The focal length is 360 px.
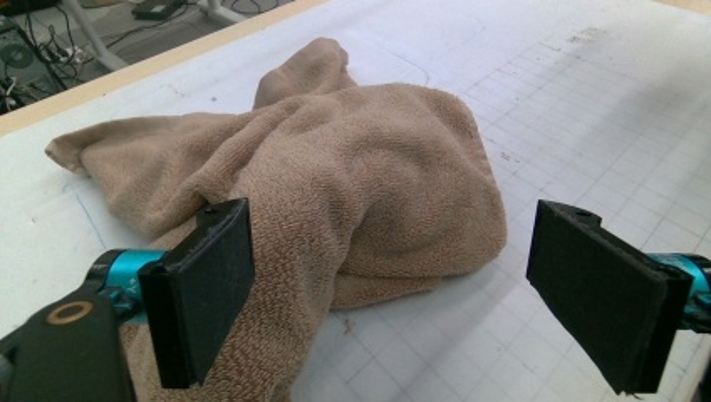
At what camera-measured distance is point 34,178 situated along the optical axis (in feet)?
0.993

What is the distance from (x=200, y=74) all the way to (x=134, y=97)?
7.1 centimetres

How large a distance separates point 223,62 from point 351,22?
0.178 m

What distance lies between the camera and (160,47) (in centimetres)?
169.6

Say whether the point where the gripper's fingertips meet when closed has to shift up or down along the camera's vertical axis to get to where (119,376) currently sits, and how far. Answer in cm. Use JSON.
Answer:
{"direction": "down", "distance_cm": 1.7}

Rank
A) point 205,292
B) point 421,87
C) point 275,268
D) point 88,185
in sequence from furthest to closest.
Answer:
point 88,185
point 421,87
point 275,268
point 205,292

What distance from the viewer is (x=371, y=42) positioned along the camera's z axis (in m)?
0.440

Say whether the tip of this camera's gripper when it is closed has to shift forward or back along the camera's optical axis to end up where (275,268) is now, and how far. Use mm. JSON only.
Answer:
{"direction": "forward", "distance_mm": 34}

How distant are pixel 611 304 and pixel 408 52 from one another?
0.399 m

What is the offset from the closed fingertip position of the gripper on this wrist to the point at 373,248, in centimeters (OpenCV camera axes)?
(0.0, 2.0, 8.5)

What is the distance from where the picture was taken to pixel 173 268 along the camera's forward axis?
0.064m

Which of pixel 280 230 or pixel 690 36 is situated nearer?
pixel 280 230

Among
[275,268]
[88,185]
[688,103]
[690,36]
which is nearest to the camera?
[275,268]

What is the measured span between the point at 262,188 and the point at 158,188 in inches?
4.53

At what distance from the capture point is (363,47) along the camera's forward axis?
432 mm

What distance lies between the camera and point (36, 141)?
1.099 ft

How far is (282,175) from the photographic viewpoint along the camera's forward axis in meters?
0.163

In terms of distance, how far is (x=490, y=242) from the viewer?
21.9 cm

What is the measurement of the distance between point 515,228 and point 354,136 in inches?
5.56

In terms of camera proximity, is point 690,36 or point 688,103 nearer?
point 688,103

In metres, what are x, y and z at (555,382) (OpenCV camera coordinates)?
(0.105, 0.096, 0.188)

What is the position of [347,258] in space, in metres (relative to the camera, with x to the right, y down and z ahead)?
(-0.003, 0.032, 0.197)

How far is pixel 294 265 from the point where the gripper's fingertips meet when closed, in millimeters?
56

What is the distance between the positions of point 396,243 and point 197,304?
0.138 m

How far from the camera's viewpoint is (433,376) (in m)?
0.192

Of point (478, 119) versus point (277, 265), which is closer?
point (277, 265)

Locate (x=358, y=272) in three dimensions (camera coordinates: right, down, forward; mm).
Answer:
(2, 41, 204)
